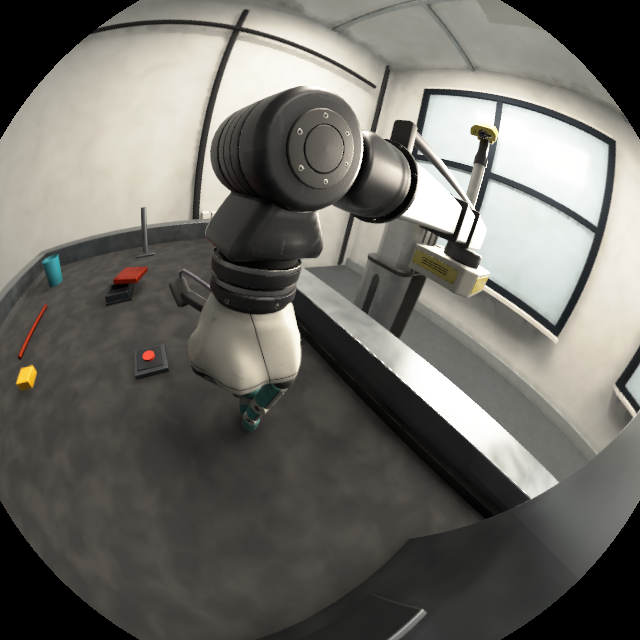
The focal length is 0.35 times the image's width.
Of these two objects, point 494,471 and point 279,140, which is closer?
point 279,140

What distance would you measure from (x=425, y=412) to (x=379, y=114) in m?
3.426

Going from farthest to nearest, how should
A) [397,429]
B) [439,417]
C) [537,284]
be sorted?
[537,284], [397,429], [439,417]

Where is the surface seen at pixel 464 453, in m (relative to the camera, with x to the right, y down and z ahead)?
(0.169, 0.156, 0.186)

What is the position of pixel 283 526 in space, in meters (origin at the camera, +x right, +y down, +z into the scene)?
(-0.035, 0.198, 0.144)

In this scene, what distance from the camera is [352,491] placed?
188mm

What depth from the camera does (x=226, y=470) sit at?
7.11 inches

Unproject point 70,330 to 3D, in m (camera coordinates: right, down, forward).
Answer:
(-0.502, 0.021, 0.238)

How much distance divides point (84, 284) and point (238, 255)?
678 mm

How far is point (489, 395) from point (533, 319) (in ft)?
2.873

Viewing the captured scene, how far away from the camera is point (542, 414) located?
137.6 cm

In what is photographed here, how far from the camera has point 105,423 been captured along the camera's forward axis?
161 millimetres

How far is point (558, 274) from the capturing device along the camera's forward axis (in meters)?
1.191

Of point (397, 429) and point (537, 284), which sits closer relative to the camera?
point (397, 429)

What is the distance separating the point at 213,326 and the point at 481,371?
2517 millimetres

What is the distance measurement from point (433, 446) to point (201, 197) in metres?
2.412

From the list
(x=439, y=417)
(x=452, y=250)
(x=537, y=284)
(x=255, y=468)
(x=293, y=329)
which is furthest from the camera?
(x=537, y=284)

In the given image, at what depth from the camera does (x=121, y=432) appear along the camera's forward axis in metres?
0.164

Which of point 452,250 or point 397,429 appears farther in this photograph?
point 452,250

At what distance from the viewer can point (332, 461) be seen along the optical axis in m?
0.217

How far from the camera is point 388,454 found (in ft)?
0.763

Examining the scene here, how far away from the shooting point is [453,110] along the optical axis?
4.669ft

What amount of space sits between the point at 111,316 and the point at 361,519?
0.535 metres
